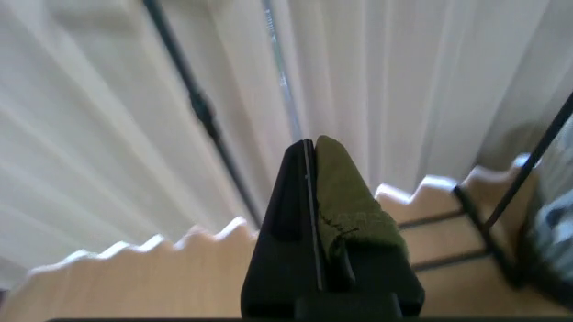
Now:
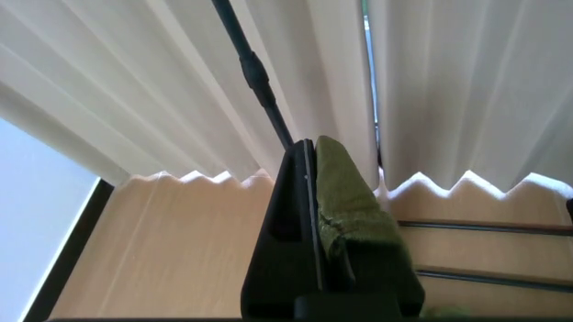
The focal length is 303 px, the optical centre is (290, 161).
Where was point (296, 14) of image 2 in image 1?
[219, 67]
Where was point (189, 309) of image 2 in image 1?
out of view
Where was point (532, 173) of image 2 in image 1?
[426, 176]
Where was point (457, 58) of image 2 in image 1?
[353, 89]
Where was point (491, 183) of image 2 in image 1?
[399, 190]
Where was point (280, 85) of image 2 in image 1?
hidden
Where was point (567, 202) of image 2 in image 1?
[453, 192]
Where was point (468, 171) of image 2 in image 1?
[381, 185]
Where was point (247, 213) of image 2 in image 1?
[187, 273]
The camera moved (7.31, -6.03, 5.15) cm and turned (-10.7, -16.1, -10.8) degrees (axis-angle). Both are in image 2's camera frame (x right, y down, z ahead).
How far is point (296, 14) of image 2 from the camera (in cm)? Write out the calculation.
Same point in image 1: (219, 67)
Lens distortion: small
Without the rotation = (219, 67) rotated by (10.7, 16.1, 10.8) degrees = (329, -2)
Disparity in x = 329 - 296 = 33 px
Pixels from centre = 329 - 290 = 39 px
Depth = (focal length * move right - pixels from centre * move ahead) / disparity = (303 * 7.31 - 39 * 5.15) / 33 = (2214.93 - 200.85) / 33 = 2014.08 / 33 = 61.0 cm
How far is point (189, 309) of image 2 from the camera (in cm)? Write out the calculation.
Same point in image 1: out of view, so can't triangulate
Depth ≈ 112.9 cm
